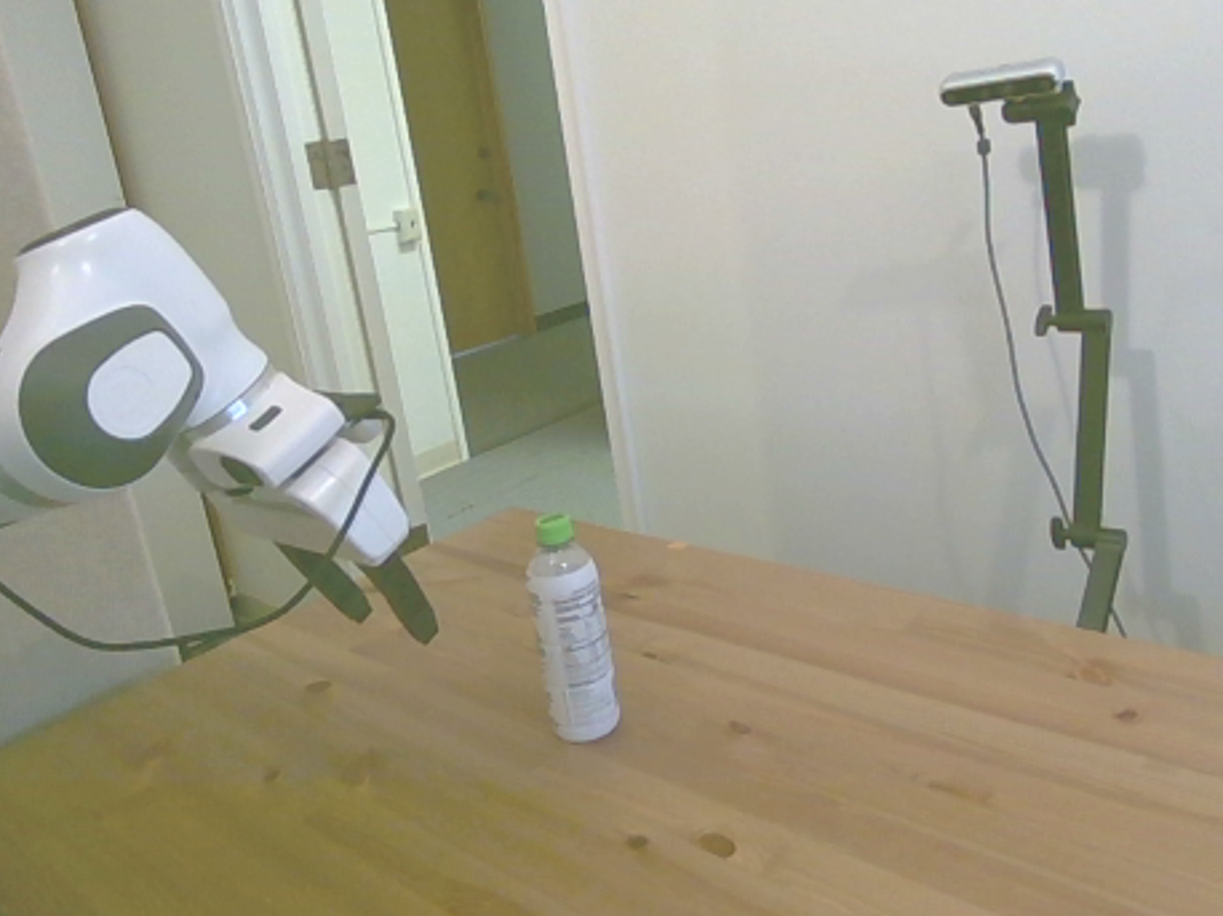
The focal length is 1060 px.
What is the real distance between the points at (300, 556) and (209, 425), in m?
0.163
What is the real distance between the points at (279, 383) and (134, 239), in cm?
12.2
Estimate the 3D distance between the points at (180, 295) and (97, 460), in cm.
11.8
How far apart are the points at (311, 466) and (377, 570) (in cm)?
9.9
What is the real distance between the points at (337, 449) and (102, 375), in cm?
14.2
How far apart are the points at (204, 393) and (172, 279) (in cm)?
7.0
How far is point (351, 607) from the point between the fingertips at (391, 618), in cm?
4.1
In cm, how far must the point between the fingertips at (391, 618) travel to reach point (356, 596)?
4.2
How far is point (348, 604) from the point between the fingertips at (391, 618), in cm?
4.2
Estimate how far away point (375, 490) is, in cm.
66.2
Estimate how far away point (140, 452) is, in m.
0.572
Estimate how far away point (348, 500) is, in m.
0.649
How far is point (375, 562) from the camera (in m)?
0.705
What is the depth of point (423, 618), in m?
0.749
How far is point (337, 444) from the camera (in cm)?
65.8
